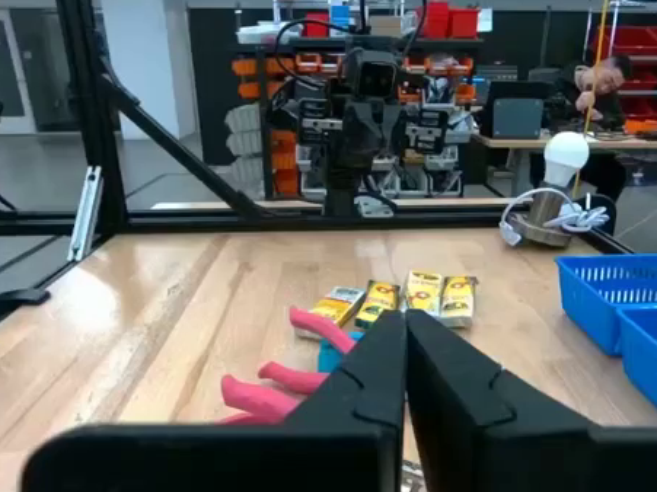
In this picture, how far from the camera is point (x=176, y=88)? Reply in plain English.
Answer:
Point (x=176, y=88) has a depth from the camera of 440.6 centimetres.
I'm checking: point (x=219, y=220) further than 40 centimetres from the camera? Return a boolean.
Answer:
true
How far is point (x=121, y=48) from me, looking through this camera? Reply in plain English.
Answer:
The distance between the camera and point (x=121, y=48) comes out to 433.4 centimetres.
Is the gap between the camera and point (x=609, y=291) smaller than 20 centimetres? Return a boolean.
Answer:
false
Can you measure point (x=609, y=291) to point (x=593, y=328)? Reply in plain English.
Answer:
The actual distance between point (x=609, y=291) and point (x=593, y=328) is close to 8.5 centimetres.
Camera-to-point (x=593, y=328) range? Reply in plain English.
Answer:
The distance between the lens and point (x=593, y=328) is 41.8 centimetres.
